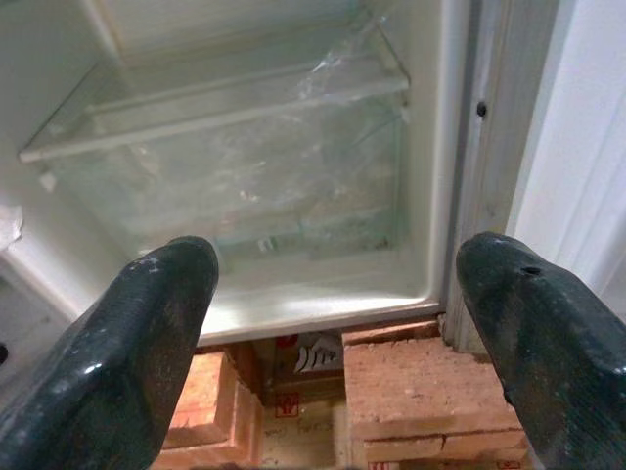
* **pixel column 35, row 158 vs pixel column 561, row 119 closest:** pixel column 561, row 119
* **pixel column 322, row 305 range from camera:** 46.6 centimetres
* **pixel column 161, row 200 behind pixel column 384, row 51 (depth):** 6.8 centimetres
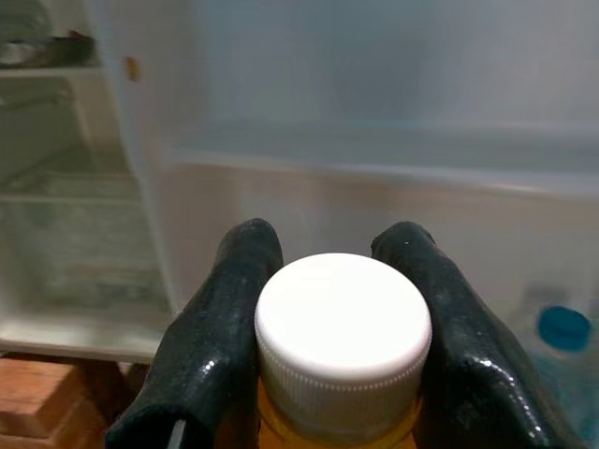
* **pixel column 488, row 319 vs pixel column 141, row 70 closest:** pixel column 488, row 319
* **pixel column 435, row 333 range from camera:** 6.1 centimetres
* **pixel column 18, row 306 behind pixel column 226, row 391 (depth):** 59.4 centimetres
